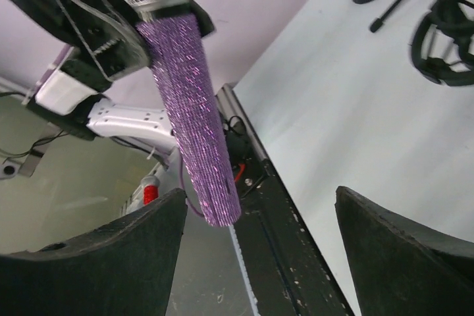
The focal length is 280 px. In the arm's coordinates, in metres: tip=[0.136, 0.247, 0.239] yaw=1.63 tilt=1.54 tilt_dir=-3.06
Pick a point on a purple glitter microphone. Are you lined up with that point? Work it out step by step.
Purple glitter microphone: pixel (169, 32)
Spot straight below the gripper: (419, 275)
Error right in the image: about -0.020 m
Error up in the image: about 0.099 m
Image right, in the arm's axes = (cos(yaw), sin(yaw)) = (cos(1.63), sin(1.63)) = (-0.059, 0.998)
Image up, in the arm's axes = (-sin(yaw), cos(yaw)) = (-0.998, -0.059)
Move = error right * image right + error up * image up = -0.020 * (-0.059, 0.998) + 0.099 * (-0.998, -0.059) = (-0.098, -0.026) m
New position = tip + move = (0.136, 0.247) + (-0.098, -0.026) = (0.038, 0.221) m
Length of the move = sqrt((-0.098)^2 + (-0.026)^2) = 0.101 m
Lined up (within 0.02 m)? 0.101 >= 0.02, so no
